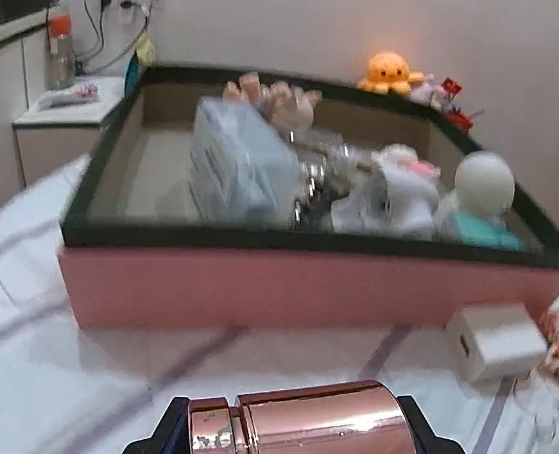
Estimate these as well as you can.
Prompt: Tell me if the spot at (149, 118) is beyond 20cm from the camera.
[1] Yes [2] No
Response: 1

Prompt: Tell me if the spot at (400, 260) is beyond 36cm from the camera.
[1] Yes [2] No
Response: 2

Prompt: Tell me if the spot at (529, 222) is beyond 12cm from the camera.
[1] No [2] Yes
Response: 2

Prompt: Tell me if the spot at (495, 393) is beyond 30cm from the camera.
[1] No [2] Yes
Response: 1

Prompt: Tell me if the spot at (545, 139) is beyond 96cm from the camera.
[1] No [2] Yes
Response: 2

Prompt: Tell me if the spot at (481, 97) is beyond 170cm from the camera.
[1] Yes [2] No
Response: 2

